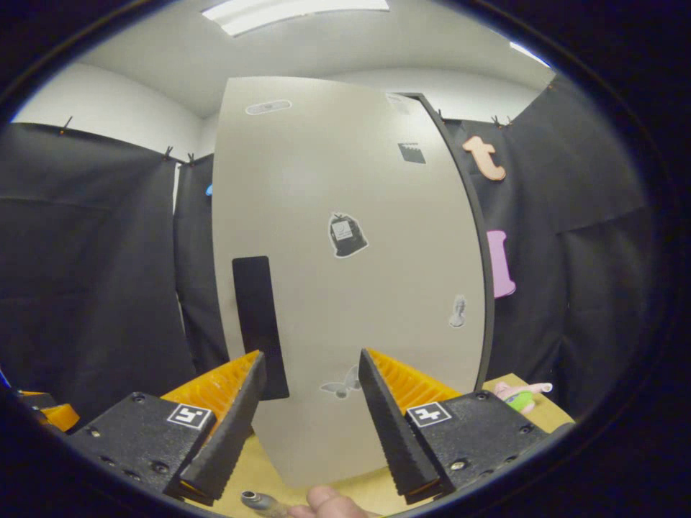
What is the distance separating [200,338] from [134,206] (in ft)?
2.13

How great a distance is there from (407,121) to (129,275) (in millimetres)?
910

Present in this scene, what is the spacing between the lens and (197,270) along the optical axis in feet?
2.48

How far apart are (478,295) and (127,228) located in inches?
39.91

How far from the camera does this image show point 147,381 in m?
0.42

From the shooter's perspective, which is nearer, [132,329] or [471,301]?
[471,301]

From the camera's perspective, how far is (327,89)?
331mm

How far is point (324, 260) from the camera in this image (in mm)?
287

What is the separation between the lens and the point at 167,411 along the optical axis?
0.166ft

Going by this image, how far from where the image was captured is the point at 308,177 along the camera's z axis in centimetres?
29.7

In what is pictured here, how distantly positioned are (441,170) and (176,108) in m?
2.15

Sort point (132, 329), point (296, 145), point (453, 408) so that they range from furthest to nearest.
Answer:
point (132, 329) > point (296, 145) > point (453, 408)

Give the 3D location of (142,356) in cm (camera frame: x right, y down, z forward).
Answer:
(-62.2, 35.4, 45.1)

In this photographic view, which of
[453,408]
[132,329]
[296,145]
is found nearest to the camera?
[453,408]

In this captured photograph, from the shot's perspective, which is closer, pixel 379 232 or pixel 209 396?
pixel 209 396

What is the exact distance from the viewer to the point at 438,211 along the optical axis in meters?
0.34

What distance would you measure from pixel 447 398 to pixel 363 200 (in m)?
0.28

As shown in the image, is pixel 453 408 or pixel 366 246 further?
pixel 366 246

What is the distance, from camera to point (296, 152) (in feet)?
0.98

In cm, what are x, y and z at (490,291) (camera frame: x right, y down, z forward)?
(25.9, 6.0, 34.7)

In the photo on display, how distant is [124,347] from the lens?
1.313ft

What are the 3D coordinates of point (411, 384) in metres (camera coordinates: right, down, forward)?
(0.039, 0.076, 0.105)

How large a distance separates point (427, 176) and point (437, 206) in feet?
0.19
